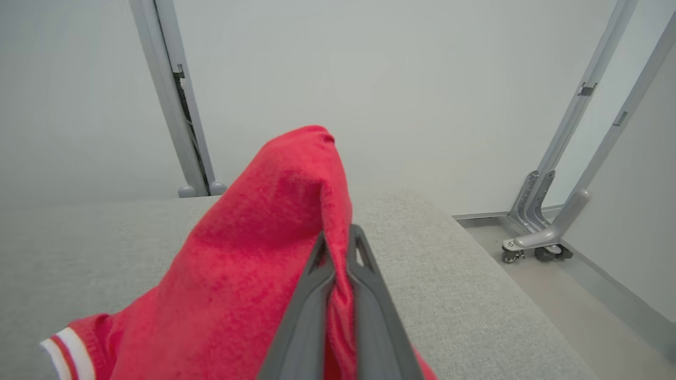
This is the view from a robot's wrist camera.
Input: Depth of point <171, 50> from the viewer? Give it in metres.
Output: 0.465 metres from the camera.
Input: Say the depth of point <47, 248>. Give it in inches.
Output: The depth is 10.3 inches.
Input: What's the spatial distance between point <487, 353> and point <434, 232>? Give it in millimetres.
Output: Straight line: 148 millimetres.
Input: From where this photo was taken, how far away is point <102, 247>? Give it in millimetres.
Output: Roughly 267 millimetres from the viewpoint.
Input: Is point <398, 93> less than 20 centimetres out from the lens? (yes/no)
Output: No.
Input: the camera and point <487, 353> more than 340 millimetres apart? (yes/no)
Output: No.
